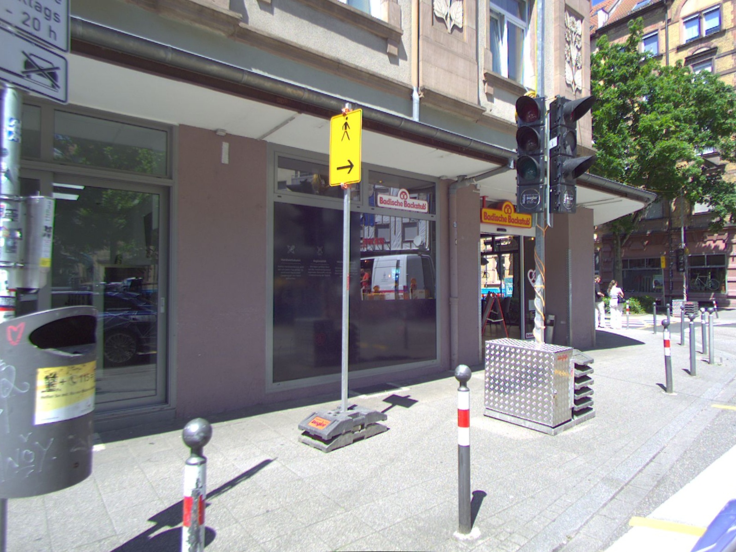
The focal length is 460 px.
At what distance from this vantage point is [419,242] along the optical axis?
690 cm

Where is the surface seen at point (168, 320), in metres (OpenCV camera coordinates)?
(-2.03, 0.44, 4.71)

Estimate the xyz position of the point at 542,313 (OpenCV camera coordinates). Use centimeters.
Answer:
(365, 75, 945)

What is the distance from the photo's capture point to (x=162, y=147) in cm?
470

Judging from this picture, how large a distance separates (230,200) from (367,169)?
2.34m

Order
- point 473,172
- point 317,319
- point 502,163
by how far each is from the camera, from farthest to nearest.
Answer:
point 473,172 > point 317,319 > point 502,163

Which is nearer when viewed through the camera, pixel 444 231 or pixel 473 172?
pixel 473 172

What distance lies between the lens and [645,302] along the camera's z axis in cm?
2413

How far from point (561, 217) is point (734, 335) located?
754 centimetres

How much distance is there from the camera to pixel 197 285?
16.0 feet

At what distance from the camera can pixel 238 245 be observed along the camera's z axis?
16.9ft

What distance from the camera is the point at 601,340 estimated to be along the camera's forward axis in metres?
10.9

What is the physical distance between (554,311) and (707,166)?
19.3 m

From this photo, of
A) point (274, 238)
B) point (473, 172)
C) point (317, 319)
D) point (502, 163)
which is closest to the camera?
point (502, 163)

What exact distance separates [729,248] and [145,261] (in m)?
30.6

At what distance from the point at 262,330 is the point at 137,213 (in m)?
1.77

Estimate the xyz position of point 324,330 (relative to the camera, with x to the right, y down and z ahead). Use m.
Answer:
(-0.55, 0.66, 5.81)

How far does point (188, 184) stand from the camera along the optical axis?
190 inches

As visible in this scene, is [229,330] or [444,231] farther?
[444,231]

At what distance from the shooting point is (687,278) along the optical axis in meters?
26.7

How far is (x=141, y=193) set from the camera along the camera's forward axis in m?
4.58

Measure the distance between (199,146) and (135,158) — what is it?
68 centimetres

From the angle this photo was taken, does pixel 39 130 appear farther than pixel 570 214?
No
